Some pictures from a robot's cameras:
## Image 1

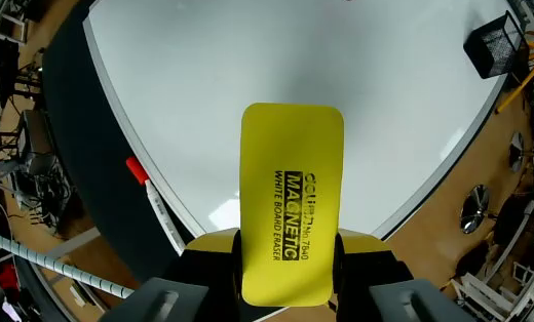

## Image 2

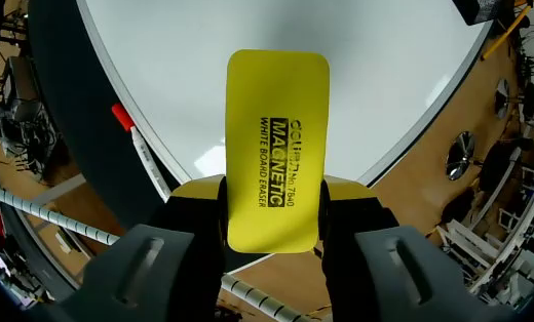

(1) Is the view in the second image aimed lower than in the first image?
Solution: Yes
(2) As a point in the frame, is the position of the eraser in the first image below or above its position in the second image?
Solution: Below
